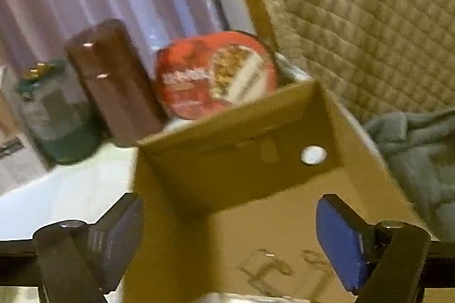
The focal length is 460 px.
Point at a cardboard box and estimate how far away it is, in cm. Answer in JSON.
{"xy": [229, 190], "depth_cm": 53.6}
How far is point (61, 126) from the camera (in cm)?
74.5
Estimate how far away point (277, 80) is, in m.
0.693
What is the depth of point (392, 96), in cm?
81.7
